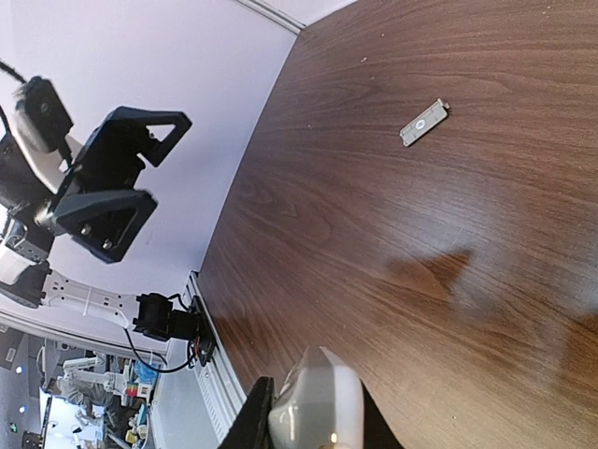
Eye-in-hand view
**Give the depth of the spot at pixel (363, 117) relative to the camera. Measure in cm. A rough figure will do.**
Depth: 39 cm.

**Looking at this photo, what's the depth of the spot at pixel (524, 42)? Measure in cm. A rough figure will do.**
21 cm or so.

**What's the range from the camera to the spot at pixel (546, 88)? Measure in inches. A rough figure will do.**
I'd say 7 in.

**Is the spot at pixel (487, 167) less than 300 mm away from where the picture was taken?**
yes

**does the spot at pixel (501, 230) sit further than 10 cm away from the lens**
yes

